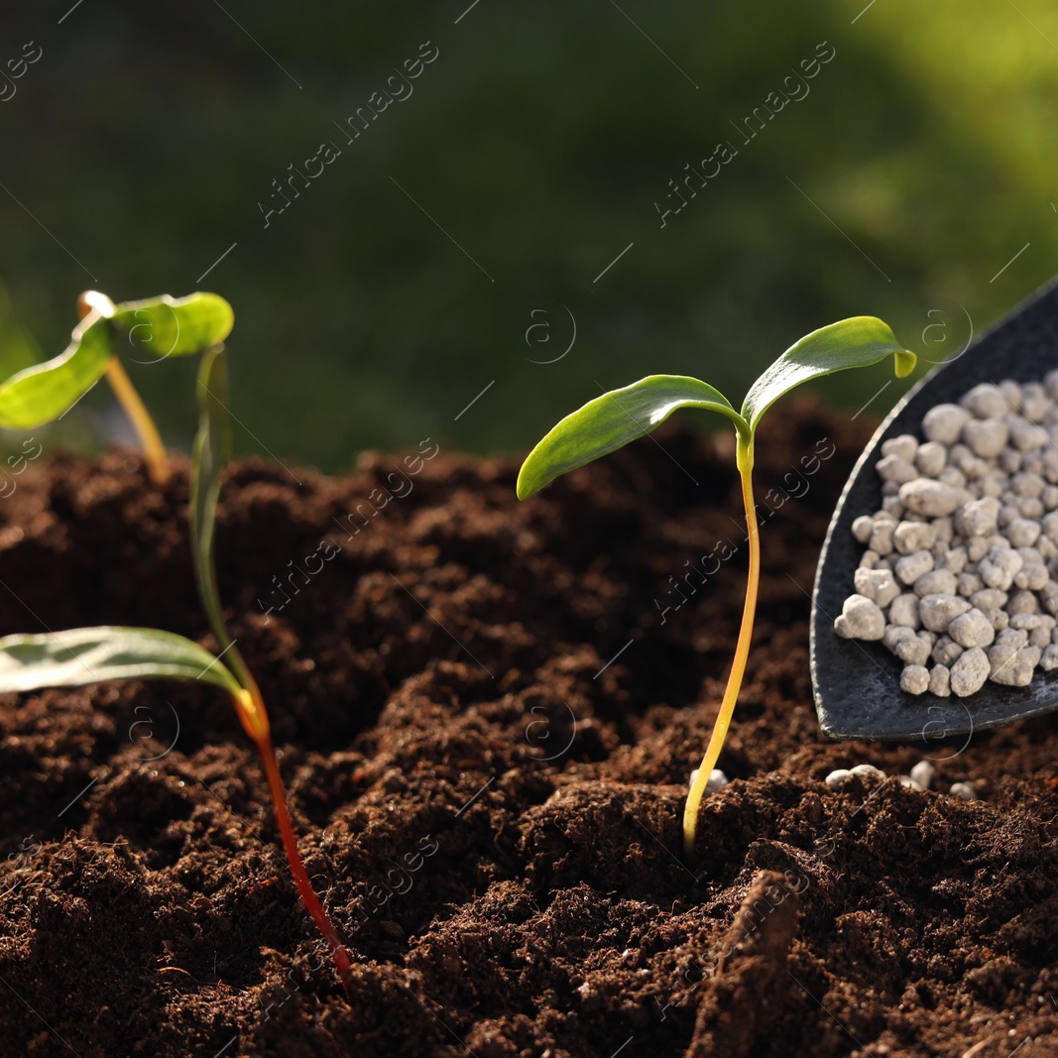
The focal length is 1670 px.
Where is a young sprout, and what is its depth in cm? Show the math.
Location: (692, 392)
Edge pixels: (687, 854), (816, 330)
Span in the image = √((816 − 687)² + (854 − 330)²) = 540 px
True span ≈ 5.6 cm
Distance = focal length × true span / span in the image = 1670 × 5.6 / 540 = 17.3 cm
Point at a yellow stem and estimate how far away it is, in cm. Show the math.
Location: (740, 653)
Edge pixels: (695, 854), (749, 438)
Span in the image = √((749 − 695)² + (854 − 438)²) = 419 px
True span ≈ 4.6 cm
Distance = focal length × true span / span in the image = 1670 × 4.6 / 419 = 18.3 cm
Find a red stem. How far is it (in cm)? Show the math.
Location: (288, 835)
Edge pixels: (249, 692), (348, 997)
Span in the image = √((348 − 249)² + (997 − 692)²) = 321 px
True span ≈ 3.3 cm
Distance = focal length × true span / span in the image = 1670 × 3.3 / 321 = 17.2 cm
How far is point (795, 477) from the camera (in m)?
0.271
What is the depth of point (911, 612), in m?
0.205
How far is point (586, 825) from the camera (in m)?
0.192
